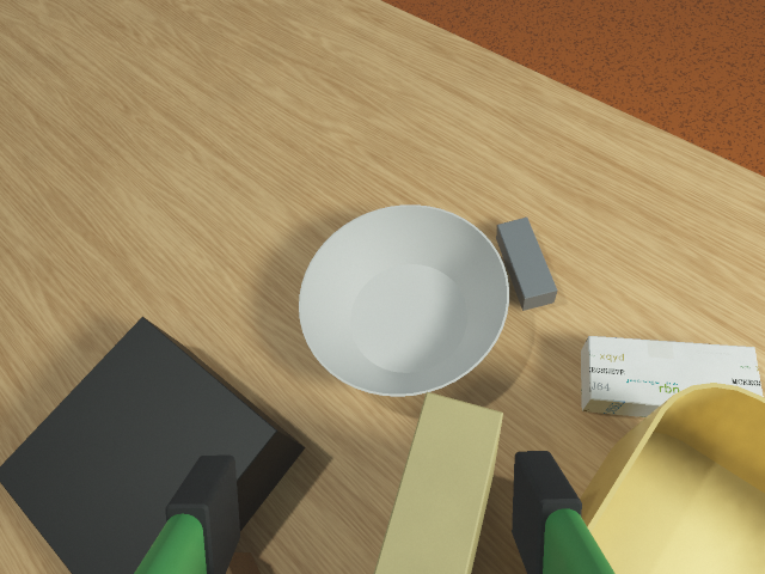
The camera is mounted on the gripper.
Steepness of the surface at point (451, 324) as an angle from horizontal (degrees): 0
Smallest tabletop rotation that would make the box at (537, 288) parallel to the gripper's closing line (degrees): 79
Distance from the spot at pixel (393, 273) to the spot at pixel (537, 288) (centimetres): 13.6
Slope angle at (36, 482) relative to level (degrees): 0
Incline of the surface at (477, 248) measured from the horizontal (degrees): 59
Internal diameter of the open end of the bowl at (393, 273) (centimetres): 17.6
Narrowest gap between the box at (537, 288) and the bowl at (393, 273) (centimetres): 2.6
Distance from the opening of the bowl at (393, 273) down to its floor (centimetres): 5.1
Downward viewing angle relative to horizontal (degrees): 62
